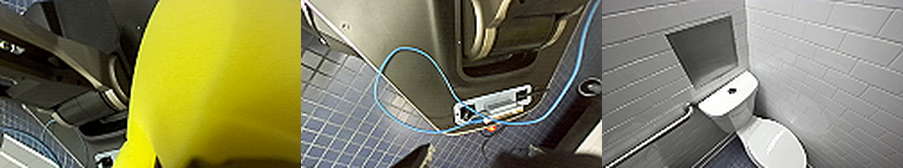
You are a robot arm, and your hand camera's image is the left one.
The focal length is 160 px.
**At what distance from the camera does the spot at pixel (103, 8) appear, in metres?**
0.396 meters

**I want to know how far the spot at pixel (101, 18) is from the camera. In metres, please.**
0.400 meters

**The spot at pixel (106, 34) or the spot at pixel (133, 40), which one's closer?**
The spot at pixel (133, 40)

